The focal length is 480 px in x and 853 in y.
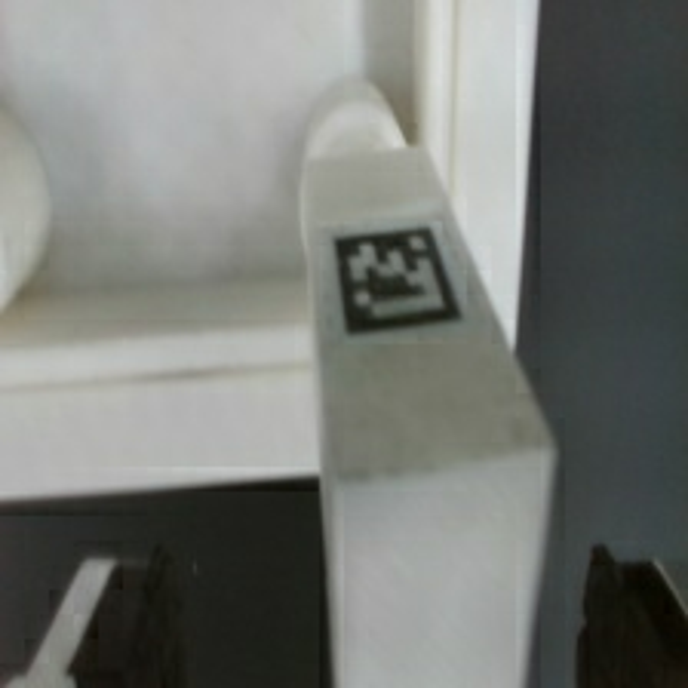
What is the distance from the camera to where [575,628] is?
0.211 meters

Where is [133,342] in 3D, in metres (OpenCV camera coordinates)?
(-0.065, 0.001, 0.146)

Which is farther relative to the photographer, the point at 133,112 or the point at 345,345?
the point at 133,112

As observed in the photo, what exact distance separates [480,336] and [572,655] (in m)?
0.173

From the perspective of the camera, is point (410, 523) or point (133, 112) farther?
point (133, 112)

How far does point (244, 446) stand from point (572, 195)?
0.121 metres

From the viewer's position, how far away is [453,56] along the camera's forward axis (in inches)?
5.08

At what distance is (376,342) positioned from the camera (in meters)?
0.081

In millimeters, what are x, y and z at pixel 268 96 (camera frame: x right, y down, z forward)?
(-26, -44, 156)

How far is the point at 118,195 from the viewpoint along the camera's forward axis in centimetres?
16.1

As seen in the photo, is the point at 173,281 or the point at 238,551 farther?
the point at 238,551

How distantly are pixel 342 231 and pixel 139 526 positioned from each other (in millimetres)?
132

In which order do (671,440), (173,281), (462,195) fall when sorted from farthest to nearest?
(671,440), (173,281), (462,195)

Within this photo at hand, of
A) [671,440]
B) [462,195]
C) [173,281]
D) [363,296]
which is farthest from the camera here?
[671,440]

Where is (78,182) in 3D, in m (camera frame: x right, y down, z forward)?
(-0.089, -0.029, 0.159)

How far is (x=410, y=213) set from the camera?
103 millimetres

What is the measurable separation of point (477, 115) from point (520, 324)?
6.3cm

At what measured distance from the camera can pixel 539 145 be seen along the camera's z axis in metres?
0.164

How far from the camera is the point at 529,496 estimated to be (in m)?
0.068

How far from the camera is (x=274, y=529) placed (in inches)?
7.59

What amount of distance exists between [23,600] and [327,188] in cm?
17.0

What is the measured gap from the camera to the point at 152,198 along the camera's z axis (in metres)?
0.162

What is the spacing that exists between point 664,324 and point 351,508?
0.541 feet
